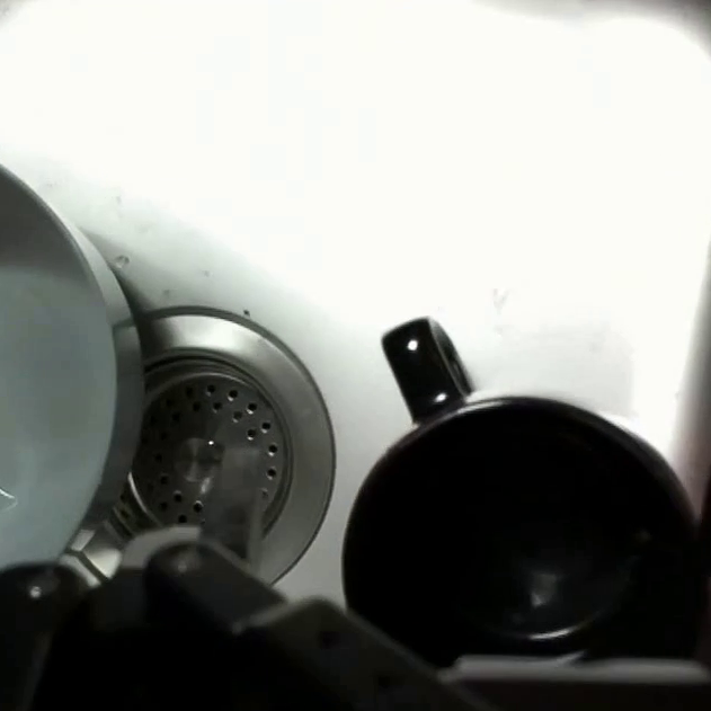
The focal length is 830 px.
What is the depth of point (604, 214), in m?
0.302
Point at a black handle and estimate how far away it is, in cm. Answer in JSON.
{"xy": [421, 356], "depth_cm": 22.7}
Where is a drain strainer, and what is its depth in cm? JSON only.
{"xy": [211, 412], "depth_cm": 33.1}
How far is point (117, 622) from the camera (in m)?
0.112
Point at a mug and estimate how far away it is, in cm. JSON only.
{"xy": [522, 553], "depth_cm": 21.0}
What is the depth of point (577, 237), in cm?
30.4
